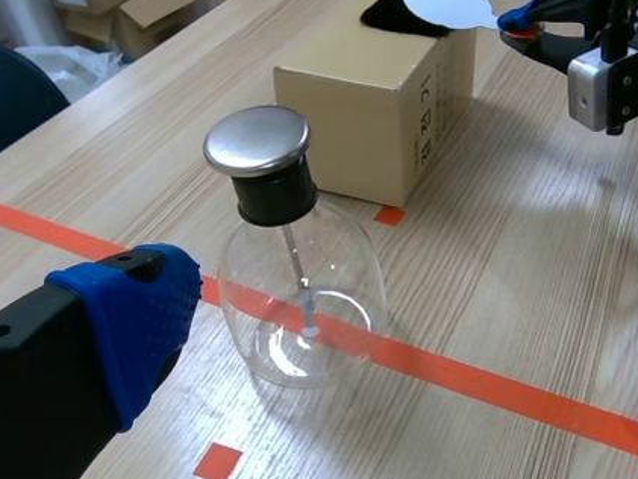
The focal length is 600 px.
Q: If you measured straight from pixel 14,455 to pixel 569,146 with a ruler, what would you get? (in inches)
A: 19.3 inches.
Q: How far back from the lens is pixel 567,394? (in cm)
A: 32.2 centimetres.
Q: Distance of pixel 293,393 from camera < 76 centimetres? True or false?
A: True.
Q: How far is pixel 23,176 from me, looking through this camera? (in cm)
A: 56.8 centimetres.
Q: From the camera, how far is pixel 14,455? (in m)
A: 0.077 metres.
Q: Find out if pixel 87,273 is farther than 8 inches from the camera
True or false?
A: False.
